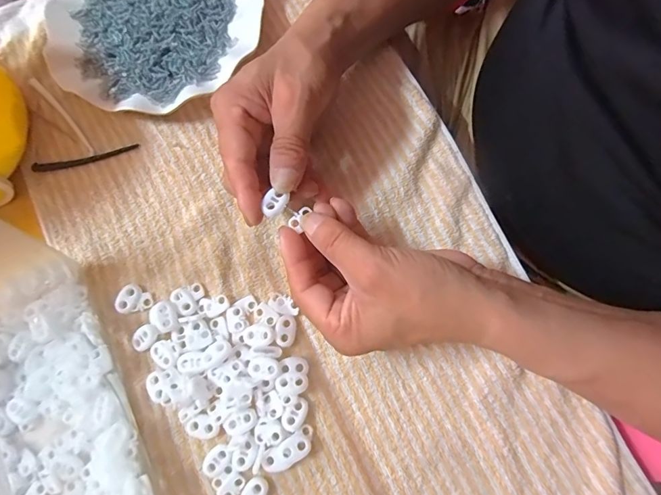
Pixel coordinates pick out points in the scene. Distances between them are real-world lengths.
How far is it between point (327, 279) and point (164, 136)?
7.42 inches

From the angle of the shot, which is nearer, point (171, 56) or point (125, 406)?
point (125, 406)

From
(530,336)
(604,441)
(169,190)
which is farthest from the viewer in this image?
(169,190)

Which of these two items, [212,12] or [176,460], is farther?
[212,12]

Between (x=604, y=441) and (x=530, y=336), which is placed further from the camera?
(x=604, y=441)

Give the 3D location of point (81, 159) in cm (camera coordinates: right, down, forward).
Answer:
(-20.6, -7.3, 34.0)

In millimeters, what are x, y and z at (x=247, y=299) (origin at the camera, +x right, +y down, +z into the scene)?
(-62, 39, 308)

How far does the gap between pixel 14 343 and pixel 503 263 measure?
14.14 inches

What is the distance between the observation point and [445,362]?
0.953 feet

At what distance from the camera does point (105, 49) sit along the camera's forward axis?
34.8cm

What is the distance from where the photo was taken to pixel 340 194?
12.62 inches

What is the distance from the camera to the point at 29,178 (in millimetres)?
339

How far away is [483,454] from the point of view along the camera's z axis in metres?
0.27

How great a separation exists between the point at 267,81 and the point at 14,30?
0.30 m

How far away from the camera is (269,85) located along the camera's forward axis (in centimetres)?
25.7

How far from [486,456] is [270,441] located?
14.6 cm

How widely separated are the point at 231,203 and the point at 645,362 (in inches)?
11.47

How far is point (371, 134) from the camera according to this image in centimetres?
33.5

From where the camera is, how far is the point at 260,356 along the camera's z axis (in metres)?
0.29

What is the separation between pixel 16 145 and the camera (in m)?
0.32

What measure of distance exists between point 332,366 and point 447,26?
0.34 metres

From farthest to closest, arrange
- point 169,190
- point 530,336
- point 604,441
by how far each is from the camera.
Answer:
1. point 169,190
2. point 604,441
3. point 530,336

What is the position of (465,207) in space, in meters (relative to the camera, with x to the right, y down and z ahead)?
(0.107, -0.031, 0.315)
